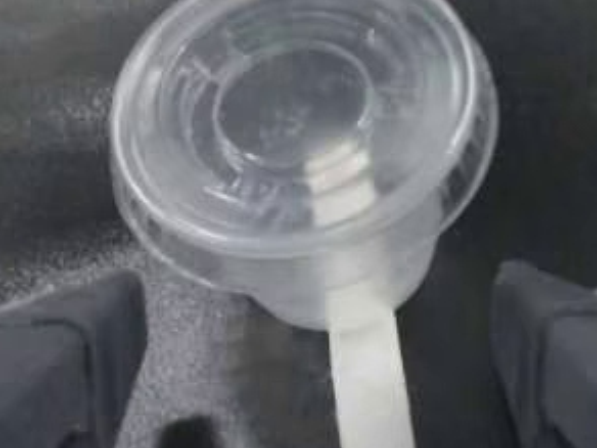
[request] Has the surface at (66, 111) got more than 0.4m of space between it and the camera?
[reply] No
[request] The surface at (19, 209) vs the surface at (246, 399), which is nearer the lens?
[reply] surface at (246, 399)
[request] please estimate depth for the surface at (11, 215)
Give it in m.
[reply] 0.187
